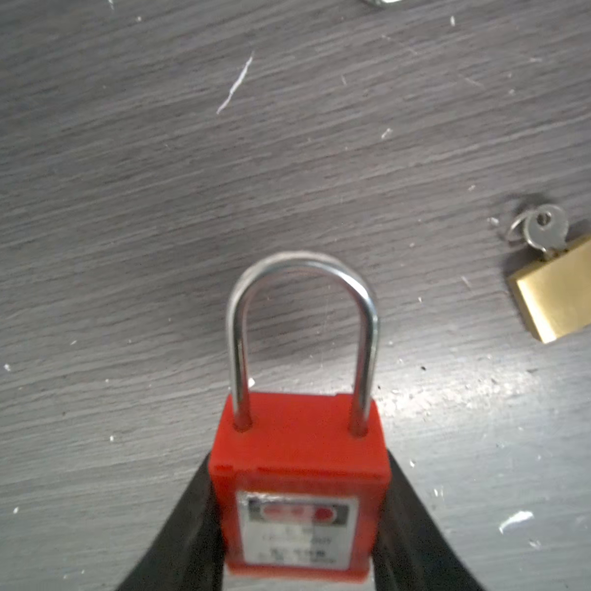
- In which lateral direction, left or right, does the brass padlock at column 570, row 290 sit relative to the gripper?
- Right.
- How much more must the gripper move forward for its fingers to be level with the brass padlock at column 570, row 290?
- 4.7 centimeters.
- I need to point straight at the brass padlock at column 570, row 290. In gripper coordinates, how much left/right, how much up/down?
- Right: 10.5 centimeters; up: 2.9 centimeters.
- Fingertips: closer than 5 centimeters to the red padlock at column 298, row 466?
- Yes.
